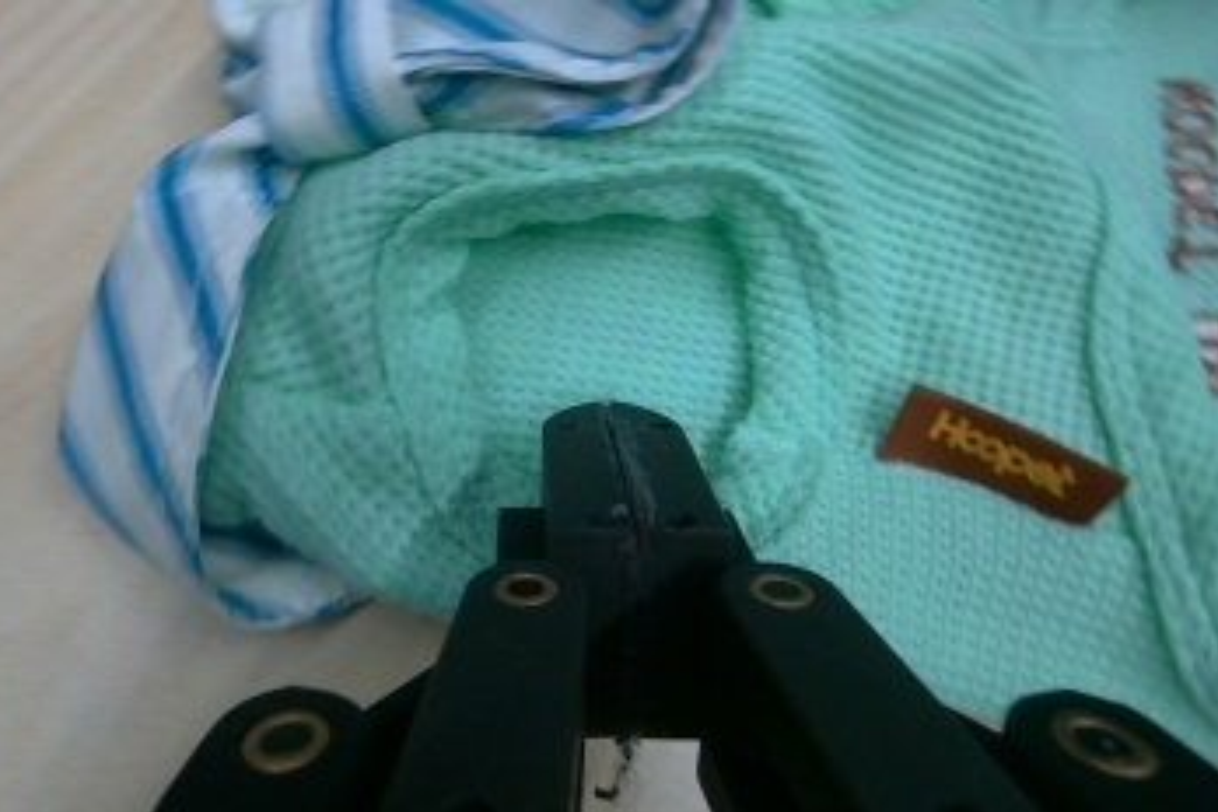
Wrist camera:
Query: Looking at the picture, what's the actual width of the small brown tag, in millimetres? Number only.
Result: 13
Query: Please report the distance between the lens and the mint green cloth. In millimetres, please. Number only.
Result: 152
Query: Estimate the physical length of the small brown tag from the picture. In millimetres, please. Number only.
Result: 44
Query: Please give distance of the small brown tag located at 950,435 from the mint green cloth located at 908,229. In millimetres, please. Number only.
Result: 42
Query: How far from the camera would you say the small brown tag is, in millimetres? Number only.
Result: 147
